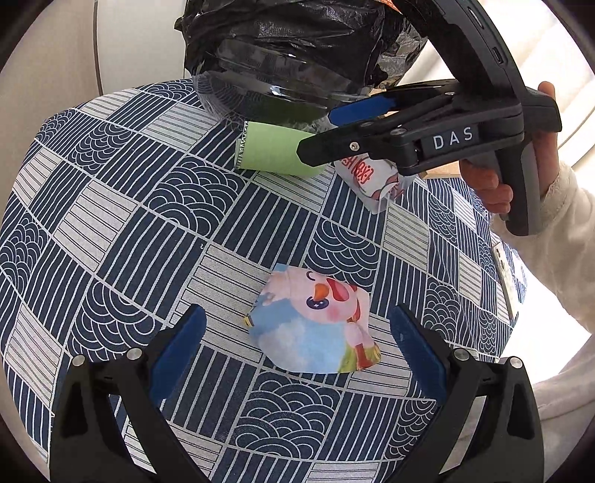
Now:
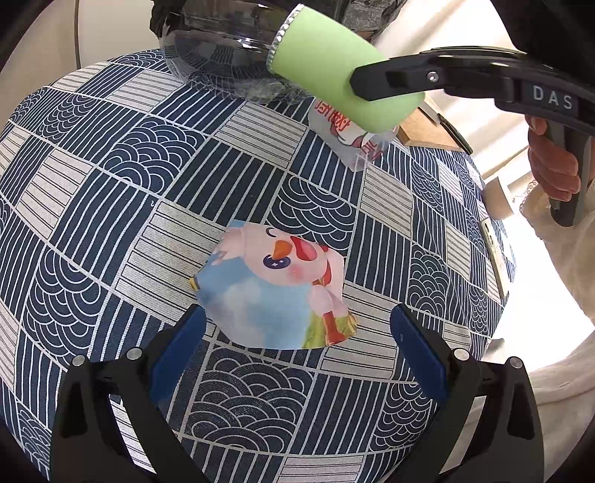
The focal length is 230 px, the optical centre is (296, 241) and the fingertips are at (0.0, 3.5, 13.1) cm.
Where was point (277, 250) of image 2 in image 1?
[317, 293]
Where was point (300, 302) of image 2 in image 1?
[337, 336]
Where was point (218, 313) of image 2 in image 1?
[265, 344]
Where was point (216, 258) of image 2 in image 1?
[266, 299]
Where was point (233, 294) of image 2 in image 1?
[280, 329]
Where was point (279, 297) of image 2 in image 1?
[320, 333]
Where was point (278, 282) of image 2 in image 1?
[319, 320]
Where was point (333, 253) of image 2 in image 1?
[361, 291]
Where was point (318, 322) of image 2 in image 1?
[351, 352]
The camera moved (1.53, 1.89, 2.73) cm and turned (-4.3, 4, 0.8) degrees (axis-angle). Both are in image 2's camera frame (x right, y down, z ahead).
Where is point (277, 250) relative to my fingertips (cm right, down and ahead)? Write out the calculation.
In image 1: (317, 293)
Lens distortion: small
Without the rotation = (317, 293) rotated by (4.3, -4, -0.8) degrees = (301, 275)
Disparity in y = 275 - 250 = 25 px
Pixels from centre = 275 - 241 = 34 px
Depth = (focal length * move down - pixels from centre * move ahead) / disparity = (230 * 1.89 - 34 * 2.73) / 25 = (434.7 - 92.82) / 25 = 341.88 / 25 = 13.7 cm
Right of the camera = (x - centre x) * depth / focal length = (277 - 296) * 13.7 / 230 = -1.1 cm
Down from the camera = (y - centre y) * depth / focal length = (250 - 241) * 13.7 / 230 = 0.5 cm
From the fingertips = (right, down, depth) - fingertips = (-1.1, 0.5, 13.7) - (0.0, 3.5, 13.1) = (-1.1, -3.0, 0.6) cm
Would closing now pinch that exact spot? no
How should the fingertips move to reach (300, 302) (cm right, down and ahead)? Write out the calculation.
In image 1: (337, 336)
Lens distortion: too large to triangulate
Estimated depth: about 11.5 cm
Right of the camera = (x - centre x) * depth / focal length = (300 - 296) * 11.5 / 230 = 0.2 cm
Down from the camera = (y - centre y) * depth / focal length = (302 - 241) * 11.5 / 230 = 3.0 cm
From the fingertips = (right, down, depth) - fingertips = (0.2, 3.0, 11.5) - (0.0, 3.5, 13.1) = (0.2, -0.5, -1.6) cm
Would closing now pinch that exact spot? yes
